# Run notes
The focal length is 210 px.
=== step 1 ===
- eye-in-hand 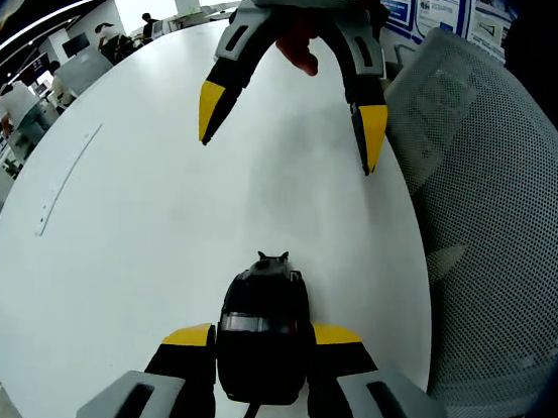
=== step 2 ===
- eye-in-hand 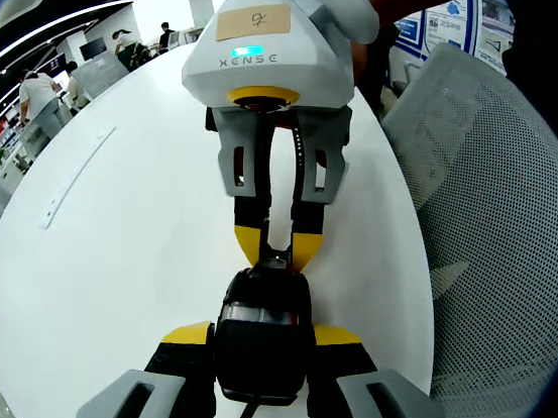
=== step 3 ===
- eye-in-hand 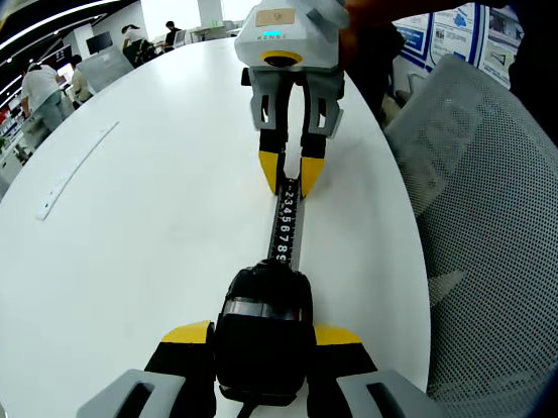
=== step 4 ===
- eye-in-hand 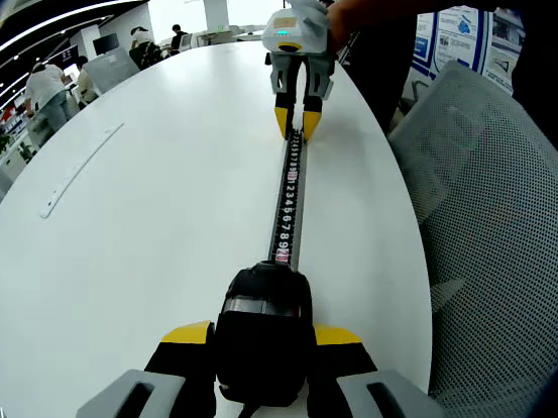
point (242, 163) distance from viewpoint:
27.6 cm
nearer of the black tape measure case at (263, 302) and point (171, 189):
The black tape measure case at (263, 302)
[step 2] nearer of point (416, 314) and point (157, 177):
Point (416, 314)
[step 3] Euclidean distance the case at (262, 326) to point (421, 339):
16.3 cm
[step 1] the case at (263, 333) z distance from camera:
7.8 cm
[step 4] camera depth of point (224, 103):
41.4 cm
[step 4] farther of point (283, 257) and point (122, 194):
Point (122, 194)
